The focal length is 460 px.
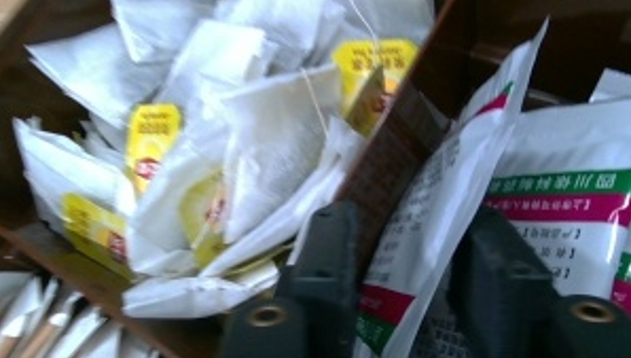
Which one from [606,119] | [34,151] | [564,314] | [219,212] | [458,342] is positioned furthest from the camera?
[34,151]

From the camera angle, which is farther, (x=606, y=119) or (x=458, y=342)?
(x=606, y=119)

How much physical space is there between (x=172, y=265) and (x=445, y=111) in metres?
0.093

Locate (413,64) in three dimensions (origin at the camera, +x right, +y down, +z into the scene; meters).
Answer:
(0.026, -0.029, 0.118)

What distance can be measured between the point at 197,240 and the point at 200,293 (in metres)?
0.016

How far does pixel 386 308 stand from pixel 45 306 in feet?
0.367

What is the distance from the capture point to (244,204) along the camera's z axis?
12.6cm

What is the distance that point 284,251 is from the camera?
12.0 centimetres

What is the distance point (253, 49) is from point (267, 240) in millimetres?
55

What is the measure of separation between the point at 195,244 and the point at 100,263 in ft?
0.127

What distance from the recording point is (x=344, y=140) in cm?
11.3

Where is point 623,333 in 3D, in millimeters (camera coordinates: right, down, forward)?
(41, 21, 56)

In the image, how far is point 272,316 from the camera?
6.7 cm

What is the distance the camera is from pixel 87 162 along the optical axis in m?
0.146

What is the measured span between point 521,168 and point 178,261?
9.2 centimetres

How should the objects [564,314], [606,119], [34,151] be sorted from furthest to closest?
[34,151] → [606,119] → [564,314]

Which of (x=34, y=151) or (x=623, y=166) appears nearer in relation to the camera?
(x=623, y=166)

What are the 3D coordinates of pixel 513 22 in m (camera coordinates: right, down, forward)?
(0.057, -0.045, 0.129)

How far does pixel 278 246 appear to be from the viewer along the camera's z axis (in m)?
0.119

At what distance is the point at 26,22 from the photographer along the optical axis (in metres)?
0.159

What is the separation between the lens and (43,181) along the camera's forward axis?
0.509 feet

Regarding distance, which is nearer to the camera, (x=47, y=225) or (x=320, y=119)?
(x=320, y=119)

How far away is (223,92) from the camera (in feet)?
0.406
